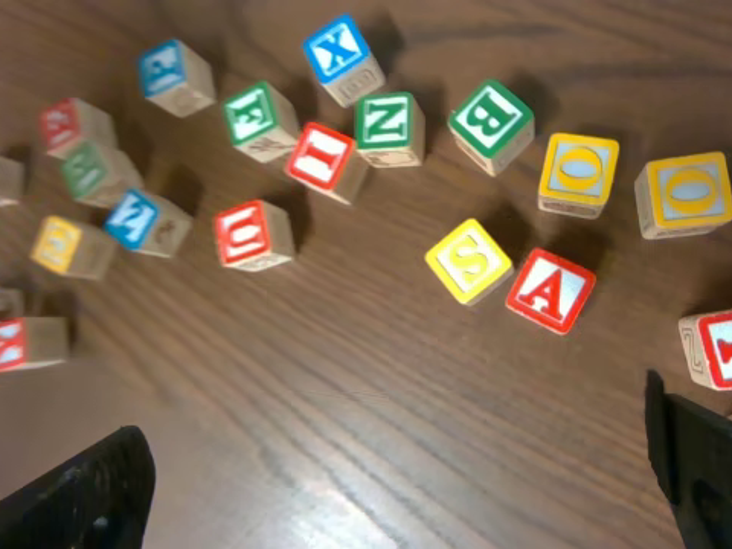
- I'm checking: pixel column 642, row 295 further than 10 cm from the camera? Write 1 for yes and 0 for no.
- 1
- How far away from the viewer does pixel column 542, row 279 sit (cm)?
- Its depth is about 21.5 cm.
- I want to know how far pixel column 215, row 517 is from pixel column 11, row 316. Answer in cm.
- It comes to 20.4 cm.
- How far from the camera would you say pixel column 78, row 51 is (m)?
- Its depth is about 0.367 m.
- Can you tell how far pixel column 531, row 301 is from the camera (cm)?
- Pixel column 531, row 301 sits about 21.6 cm away.
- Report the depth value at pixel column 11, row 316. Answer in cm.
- Looks like 35.0 cm.
